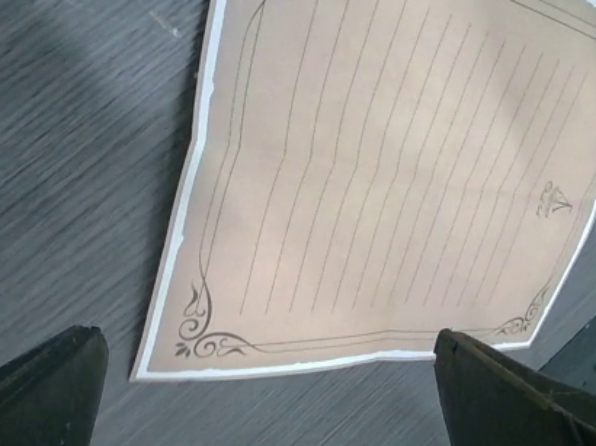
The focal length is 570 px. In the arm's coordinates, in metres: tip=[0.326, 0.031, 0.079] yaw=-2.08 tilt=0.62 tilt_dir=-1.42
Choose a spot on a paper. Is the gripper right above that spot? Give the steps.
Paper: at (417, 98)
Going straight down, the gripper lands at: (179, 243)
Offset right in the image: about 0.104 m
Offset up in the image: about 0.039 m
Image right, in the arm's axes = (cos(yaw), sin(yaw)) = (cos(-2.08), sin(-2.08)) = (-0.487, -0.873)
Image up, in the arm's axes = (-sin(yaw), cos(yaw)) = (0.873, -0.487)
Move = offset right * image right + offset up * image up = 0.104 * (-0.487, -0.873) + 0.039 * (0.873, -0.487) = (-0.017, -0.110) m
New position = tip + move = (0.326, 0.031) + (-0.017, -0.110) = (0.309, -0.079) m
Distance to move = sqrt((-0.017)^2 + (-0.110)^2) = 0.111 m
Lined up (within 0.02 m)? 0.111 >= 0.02, so no
